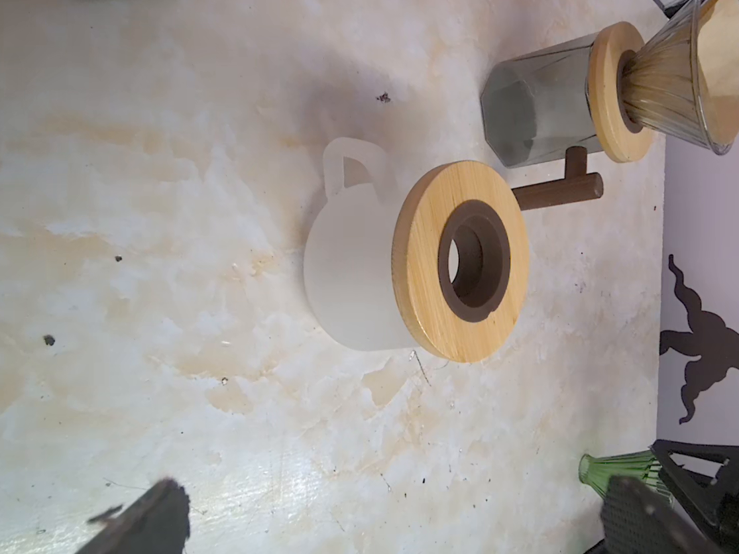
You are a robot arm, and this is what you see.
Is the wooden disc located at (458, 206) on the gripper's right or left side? The wooden disc located at (458, 206)? right.
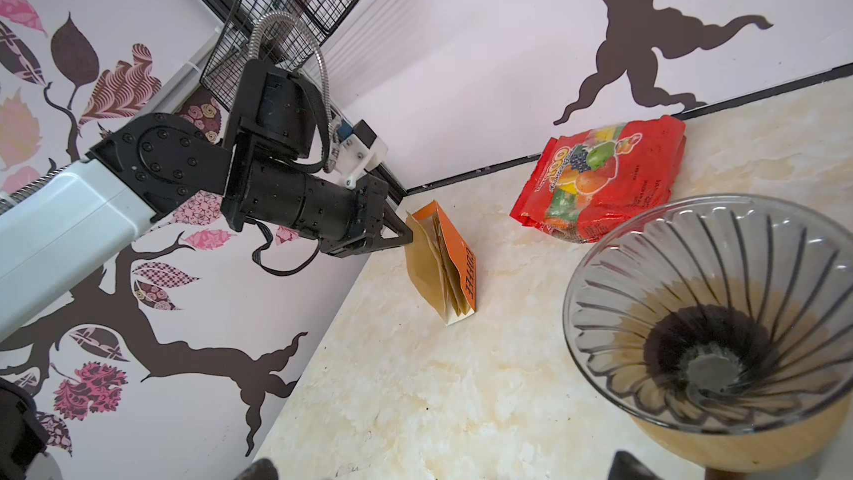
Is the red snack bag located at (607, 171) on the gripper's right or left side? The red snack bag located at (607, 171)? right.
